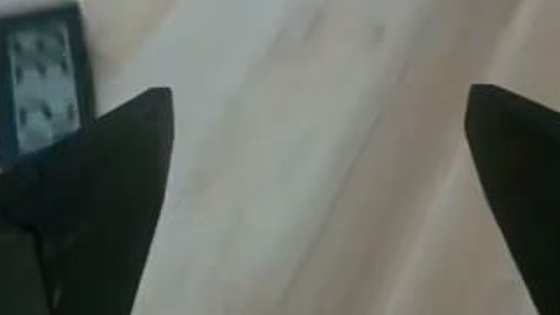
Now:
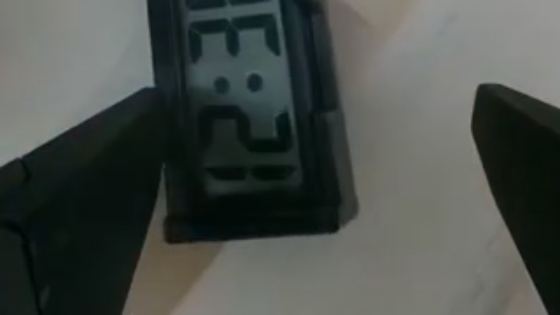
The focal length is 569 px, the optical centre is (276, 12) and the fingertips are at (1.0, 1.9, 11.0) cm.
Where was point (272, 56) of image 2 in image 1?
[65, 79]
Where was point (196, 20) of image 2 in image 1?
[20, 62]
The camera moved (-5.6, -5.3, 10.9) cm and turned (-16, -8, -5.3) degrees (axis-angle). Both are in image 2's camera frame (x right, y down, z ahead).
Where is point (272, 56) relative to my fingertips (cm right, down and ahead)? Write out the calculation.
Match in image 1: (65, 79)
Lens distortion: small
Corrected for the turn = (65, 79) rotated by (16, 8, 5.3) degrees = (152, -96)
Disparity in y = -96 - 56 = -152 px
Pixels from centre = -96 - 12 = -108 px
Depth = (focal length * move down - pixels from centre * move ahead) / disparity = (569 * (-5.3) - (-108) * 10.9) / (-152) = (-3015.7 - (-1177.2)) / (-152) = -1838.5 / (-152) = 12.1 cm
Right of the camera = (x - centre x) * depth / focal length = (272 - 276) * 12.1 / 569 = -0.1 cm
Down from the camera = (y - centre y) * depth / focal length = (56 - 12) * 12.1 / 569 = 0.9 cm
Offset = (right, down, depth) - fingertips = (-0.1, 0.9, 12.1) - (1.0, 1.9, 11.0) = (-1.1, -1.0, 1.1) cm
Between the fingers? maybe
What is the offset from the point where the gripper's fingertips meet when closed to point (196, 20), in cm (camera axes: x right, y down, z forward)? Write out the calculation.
Match in image 1: (20, 62)
Lens distortion: small
Corrected for the turn = (20, 62) rotated by (16, 8, 5.3) degrees = (111, -117)
Disparity in y = -117 - 20 = -137 px
Pixels from centre = -117 - 12 = -129 px
Depth = (focal length * move down - pixels from centre * move ahead) / disparity = (569 * (-5.3) - (-129) * 10.9) / (-137) = (-3015.7 - (-1406.1)) / (-137) = -1609.6 / (-137) = 11.7 cm
Right of the camera = (x - centre x) * depth / focal length = (196 - 276) * 11.7 / 569 = -1.6 cm
Down from the camera = (y - centre y) * depth / focal length = (20 - 12) * 11.7 / 569 = 0.2 cm
Offset = (right, down, depth) - fingertips = (-1.6, 0.2, 11.7) - (1.0, 1.9, 11.0) = (-2.6, -1.7, 0.7) cm
Between the fingers? maybe
